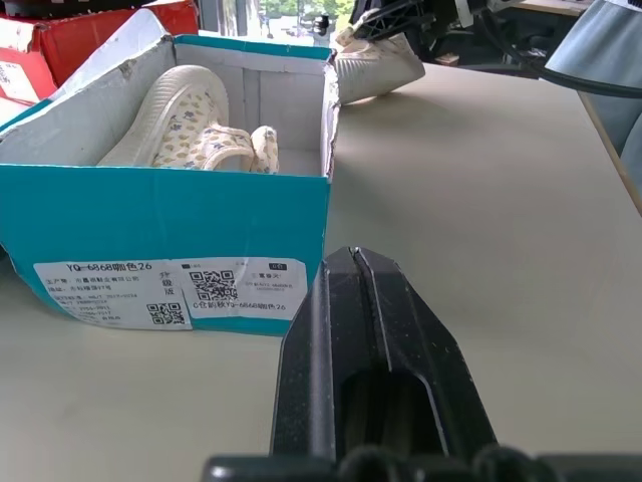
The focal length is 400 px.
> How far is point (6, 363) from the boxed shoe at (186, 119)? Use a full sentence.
Between point (6, 363) and the boxed shoe at (186, 119), the distance is 14.1 cm.
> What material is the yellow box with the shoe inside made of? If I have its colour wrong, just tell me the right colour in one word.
Teal
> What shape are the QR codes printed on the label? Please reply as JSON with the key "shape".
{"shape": "square"}
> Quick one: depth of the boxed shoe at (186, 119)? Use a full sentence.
The range from the camera to the boxed shoe at (186, 119) is 21.5 cm.
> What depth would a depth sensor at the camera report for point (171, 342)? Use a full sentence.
The picture puts point (171, 342) at a depth of 17.6 cm.
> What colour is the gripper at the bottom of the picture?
The gripper is black.
